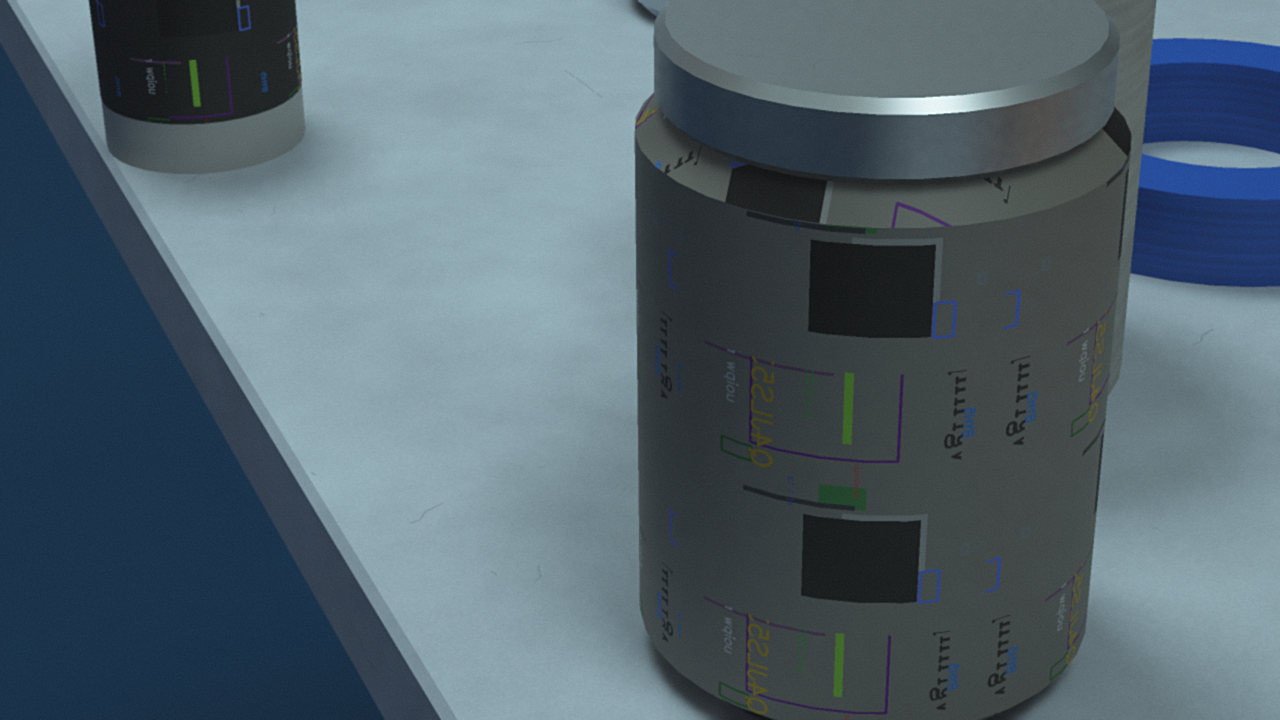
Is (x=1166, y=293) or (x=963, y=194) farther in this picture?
(x=1166, y=293)

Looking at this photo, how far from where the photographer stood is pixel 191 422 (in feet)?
7.975

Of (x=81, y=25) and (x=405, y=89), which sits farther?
(x=81, y=25)

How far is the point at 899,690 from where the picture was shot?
419 mm

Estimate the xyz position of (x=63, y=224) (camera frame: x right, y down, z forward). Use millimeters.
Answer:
(-699, -164, 2870)

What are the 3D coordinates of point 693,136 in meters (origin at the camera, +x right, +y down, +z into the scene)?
(0.009, -0.037, 0.393)

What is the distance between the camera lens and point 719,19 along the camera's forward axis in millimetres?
406

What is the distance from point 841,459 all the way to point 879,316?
28mm

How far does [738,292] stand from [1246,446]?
0.591 feet

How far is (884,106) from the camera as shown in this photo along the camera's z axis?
0.372 metres

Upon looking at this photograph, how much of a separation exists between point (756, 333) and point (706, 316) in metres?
0.010

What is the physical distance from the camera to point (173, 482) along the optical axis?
232.4cm

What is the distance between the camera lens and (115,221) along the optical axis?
0.683 metres

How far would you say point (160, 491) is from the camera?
2309mm

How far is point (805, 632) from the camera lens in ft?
1.365

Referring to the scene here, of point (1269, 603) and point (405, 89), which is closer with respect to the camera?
point (1269, 603)

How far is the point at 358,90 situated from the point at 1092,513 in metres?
0.352
